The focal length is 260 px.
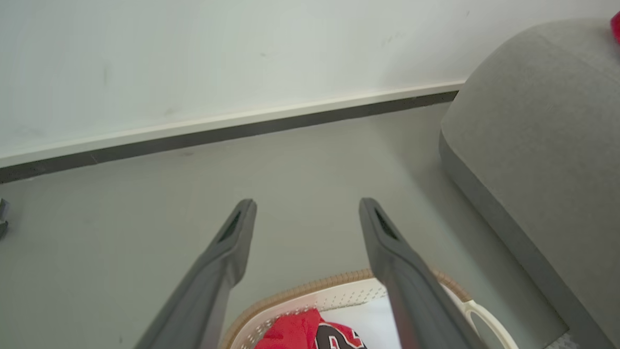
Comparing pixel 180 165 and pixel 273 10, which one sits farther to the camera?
pixel 180 165

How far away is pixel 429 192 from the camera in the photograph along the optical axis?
1.917ft

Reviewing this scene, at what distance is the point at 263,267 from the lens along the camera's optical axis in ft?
1.445

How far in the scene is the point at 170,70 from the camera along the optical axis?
462 millimetres

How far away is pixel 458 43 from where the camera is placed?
656 mm

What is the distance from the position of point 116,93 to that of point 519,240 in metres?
0.762

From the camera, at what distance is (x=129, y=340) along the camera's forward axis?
0.347 meters

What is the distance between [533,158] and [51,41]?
748 millimetres

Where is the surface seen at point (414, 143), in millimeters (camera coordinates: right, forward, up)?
(275, 684, 81)

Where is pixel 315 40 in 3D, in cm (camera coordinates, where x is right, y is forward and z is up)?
(1.1, 52.2, 26.9)

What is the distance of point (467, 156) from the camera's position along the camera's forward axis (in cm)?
48.7

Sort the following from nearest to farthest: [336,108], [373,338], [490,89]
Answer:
[373,338] < [490,89] < [336,108]

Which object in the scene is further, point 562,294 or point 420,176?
point 420,176

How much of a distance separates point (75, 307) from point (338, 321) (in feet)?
1.353

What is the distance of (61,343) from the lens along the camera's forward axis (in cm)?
33.3

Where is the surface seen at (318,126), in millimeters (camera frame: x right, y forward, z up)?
(22, 690, 129)

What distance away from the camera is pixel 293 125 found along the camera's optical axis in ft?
2.178

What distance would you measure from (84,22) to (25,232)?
1.287ft

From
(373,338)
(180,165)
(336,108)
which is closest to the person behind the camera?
(373,338)

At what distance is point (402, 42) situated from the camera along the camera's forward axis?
59.8 centimetres

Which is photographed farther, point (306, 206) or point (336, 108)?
point (336, 108)

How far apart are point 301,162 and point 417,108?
418mm

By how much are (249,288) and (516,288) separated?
0.484 m
